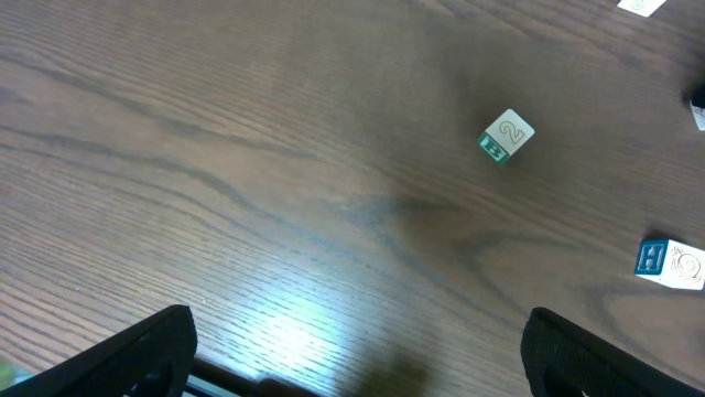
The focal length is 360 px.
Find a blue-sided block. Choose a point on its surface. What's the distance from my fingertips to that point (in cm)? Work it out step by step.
Where the fingertips would meet: pixel (351, 325), depth ≈ 9.5 cm
Blue-sided block: pixel (652, 249), depth ≈ 28.7 cm
Ahead = object depth - fingertip depth = 28.7 - 9.5 = 19.2 cm
Right of the fingertips ≈ 24.3 cm
Down from the fingertips ≈ 0.8 cm
Total distance = sqrt(ahead^2 + right^2 + down^2) = sqrt(19.2^2 + 24.3^2 + 0.8^2) = 31.0 cm
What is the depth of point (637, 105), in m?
0.324
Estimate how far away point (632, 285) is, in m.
0.297
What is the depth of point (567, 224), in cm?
30.9
